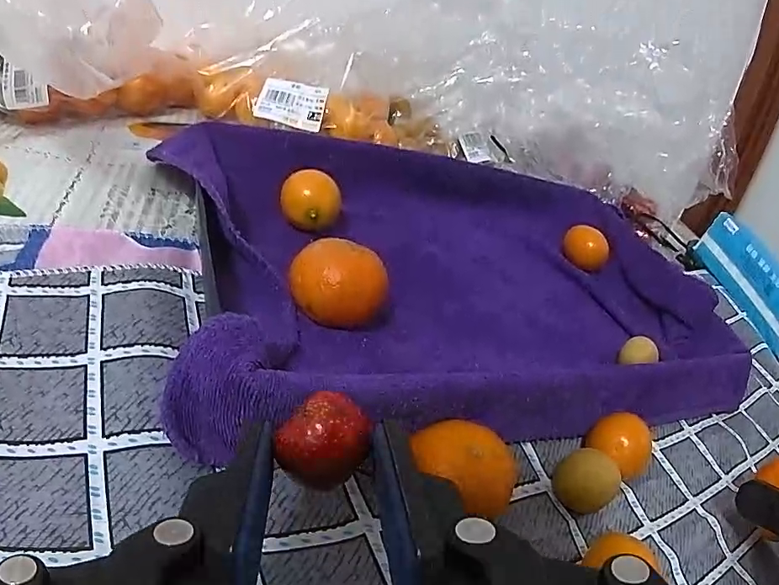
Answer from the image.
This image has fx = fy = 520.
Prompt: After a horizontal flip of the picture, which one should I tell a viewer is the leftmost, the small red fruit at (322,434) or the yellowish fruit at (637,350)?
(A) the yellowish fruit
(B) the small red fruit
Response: A

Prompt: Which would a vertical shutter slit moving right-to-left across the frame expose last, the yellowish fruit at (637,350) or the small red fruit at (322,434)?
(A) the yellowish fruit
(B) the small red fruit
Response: B

